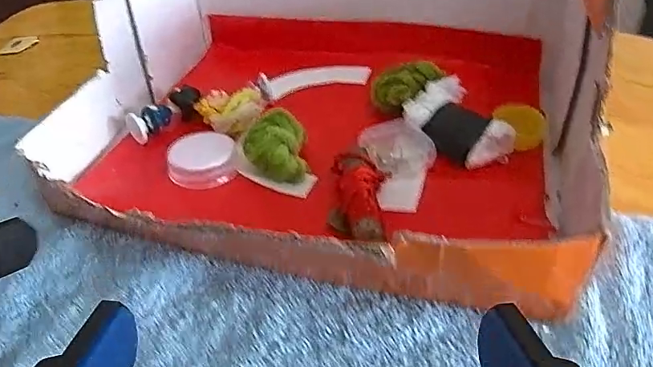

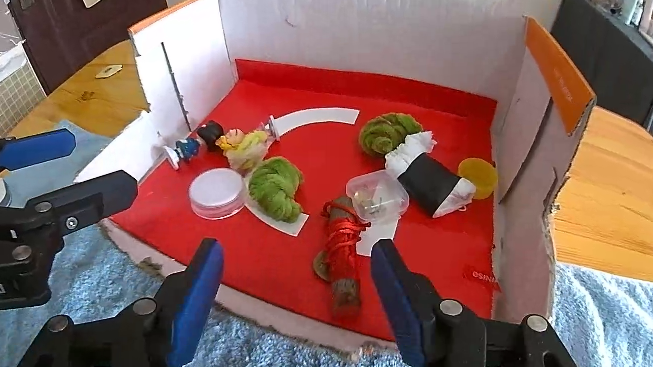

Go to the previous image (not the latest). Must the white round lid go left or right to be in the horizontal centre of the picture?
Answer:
Right
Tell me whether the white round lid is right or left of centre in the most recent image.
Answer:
Left
